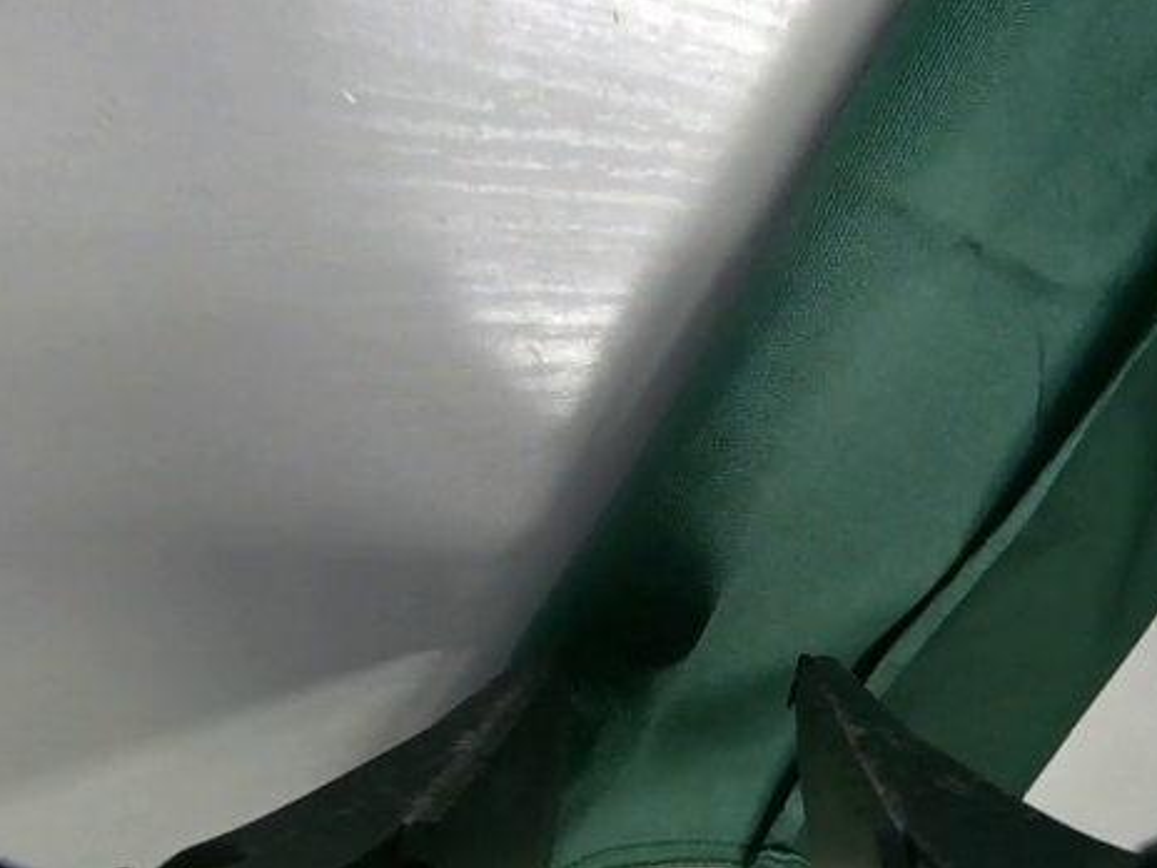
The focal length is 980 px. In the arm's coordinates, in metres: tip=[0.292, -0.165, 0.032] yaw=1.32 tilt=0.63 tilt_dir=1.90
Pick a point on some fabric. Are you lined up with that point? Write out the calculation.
Fabric: pixel (1118, 188)
Where the gripper would land if lowered vertically: (618, 607)
Gap right in the image ~ 0.105 m
Gap up in the image ~ 0.056 m
Image right, in the arm's axes = (cos(yaw), sin(yaw)) = (cos(1.32), sin(1.32)) = (0.248, 0.969)
Image up, in the arm's axes = (-sin(yaw), cos(yaw)) = (-0.969, 0.248)
Move = gap right * image right + gap up * image up = 0.105 * (0.248, 0.969) + 0.056 * (-0.969, 0.248) = (-0.028, 0.116) m
New position = tip + move = (0.292, -0.165) + (-0.028, 0.116) = (0.264, -0.049) m
Distance to move = sqrt((-0.028)**2 + 0.116**2) = 0.119 m
Lined up (within 0.02 m)? 0.119 >= 0.02, so no
